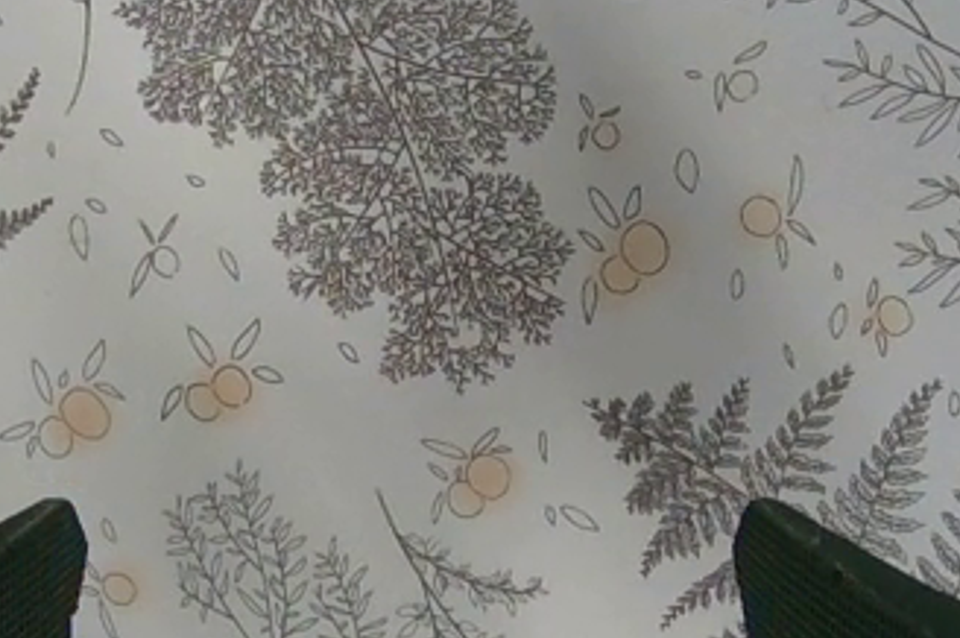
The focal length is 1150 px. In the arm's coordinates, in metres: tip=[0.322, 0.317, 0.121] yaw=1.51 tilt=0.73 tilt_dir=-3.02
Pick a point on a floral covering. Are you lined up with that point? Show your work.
Floral covering: pixel (358, 159)
Going straight down, the gripper lands at: (490, 392)
Error right in the picture: about -0.028 m
Error up in the picture: about 0.049 m
Picture right, in the arm's axes = (cos(yaw), sin(yaw)) = (cos(1.51), sin(1.51)) = (0.061, 0.998)
Picture up, in the arm's axes = (-sin(yaw), cos(yaw)) = (-0.998, 0.061)
Move = error right * picture right + error up * picture up = -0.028 * (0.061, 0.998) + 0.049 * (-0.998, 0.061) = (-0.051, -0.025) m
Goal = tip + move = (0.322, 0.317) + (-0.051, -0.025) = (0.271, 0.292) m
Length of the move = sqrt((-0.051)^2 + (-0.025)^2) = 0.057 m
Lined up (within 0.02 m)? 0.057 >= 0.02, so no
